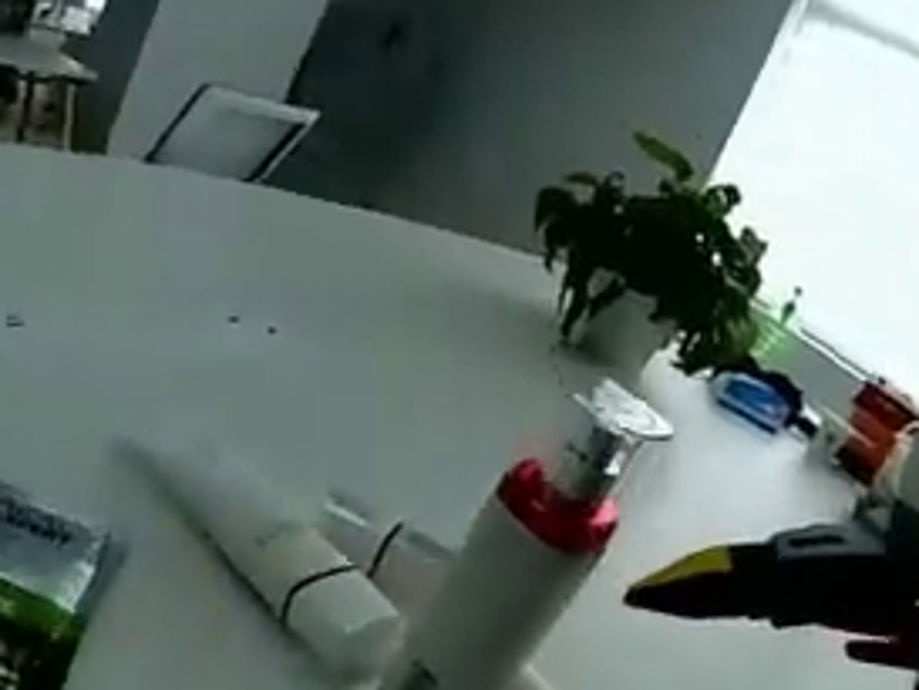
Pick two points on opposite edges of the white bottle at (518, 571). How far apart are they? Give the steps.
Real size ~ 4.2 cm
Edges: (466, 539), (566, 601)
Apparent size = sqrt((566 - 466)**2 + (601 - 539)**2) = 118 px
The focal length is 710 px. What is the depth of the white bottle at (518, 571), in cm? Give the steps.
Depth = focal length * real size / apparent size = 710 * 4.2 / 118 = 25.3 cm
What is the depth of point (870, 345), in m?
2.06
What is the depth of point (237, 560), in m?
0.33
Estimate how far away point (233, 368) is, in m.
0.52
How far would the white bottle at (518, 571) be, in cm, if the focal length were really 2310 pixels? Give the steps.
Depth = focal length * real size / apparent size = 2310 * 4.2 / 118 = 82.2 cm
